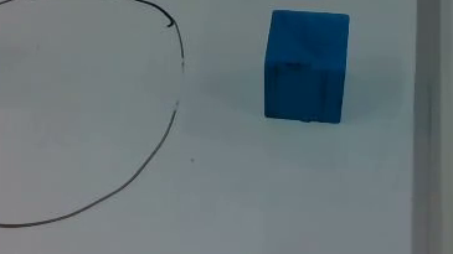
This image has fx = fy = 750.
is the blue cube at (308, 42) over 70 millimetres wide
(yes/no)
No

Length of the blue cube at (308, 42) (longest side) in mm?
~68 millimetres

